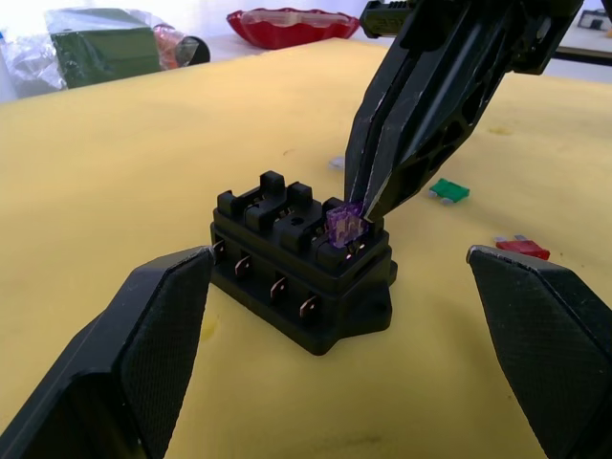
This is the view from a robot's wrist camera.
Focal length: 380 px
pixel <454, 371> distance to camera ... 11.7 cm.
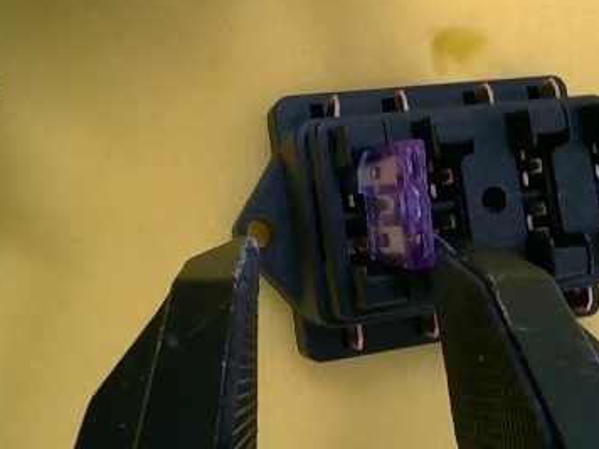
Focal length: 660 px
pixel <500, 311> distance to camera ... 7.2 cm.
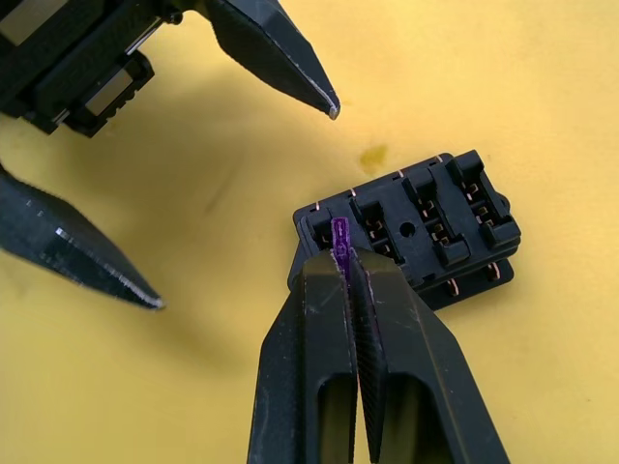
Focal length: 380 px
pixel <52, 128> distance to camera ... 13.0 cm.
